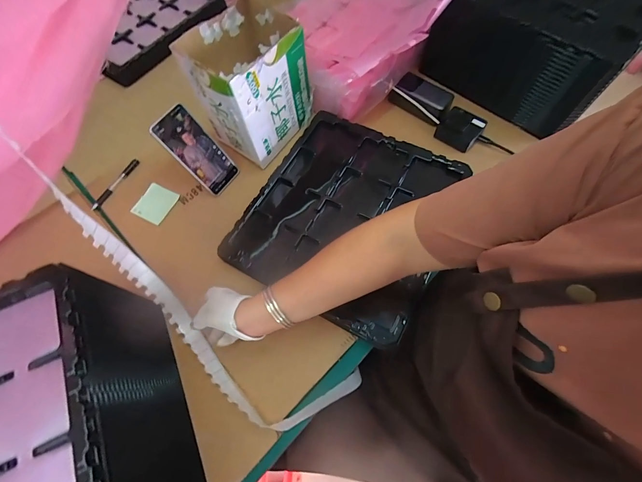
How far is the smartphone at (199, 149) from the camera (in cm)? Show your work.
Edges: (163, 115), (230, 182)
Real span across the line of sight ≈ 18.0 cm
Apparent span = √((230 − 163)² + (182 − 115)²) = 95 px
Focal length ≈ 310 px
Depth = focal length × real span / apparent span = 310 × 18.0 / 95 = 58.7 cm
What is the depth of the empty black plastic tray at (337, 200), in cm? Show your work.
Edges: (423, 148), (329, 321)
Real span across the line of sight ≈ 37.7 cm
Apparent span = √((423 − 329)² + (321 − 148)²) = 197 px
Depth = focal length × real span / apparent span = 310 × 37.7 / 197 = 59.3 cm
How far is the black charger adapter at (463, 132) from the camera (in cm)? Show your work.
Edges: (440, 121), (476, 141)
Real span across the line of sight ≈ 8.7 cm
Apparent span = √((476 − 440)² + (141 − 121)²) = 41 px
Depth = focal length × real span / apparent span = 310 × 8.7 / 41 = 65.8 cm
